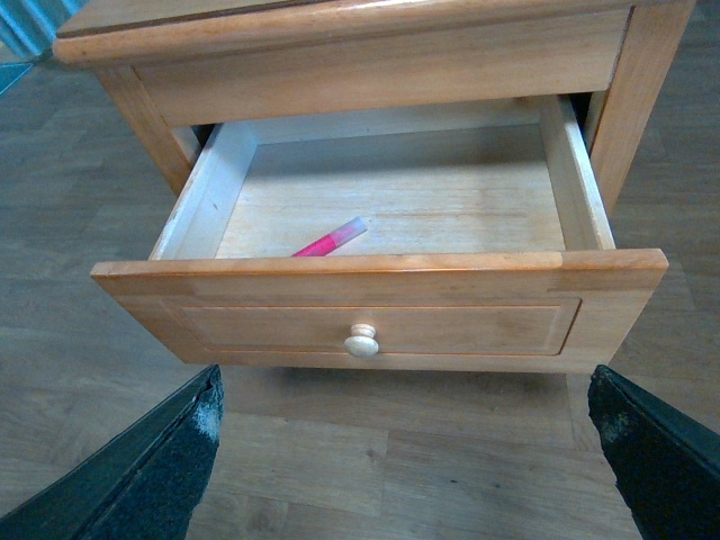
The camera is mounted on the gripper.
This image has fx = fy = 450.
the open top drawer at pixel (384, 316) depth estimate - 0.312 m.
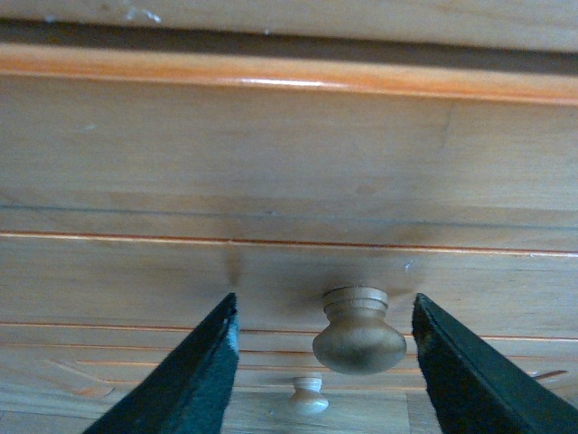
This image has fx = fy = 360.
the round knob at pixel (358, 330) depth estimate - 0.092 m.
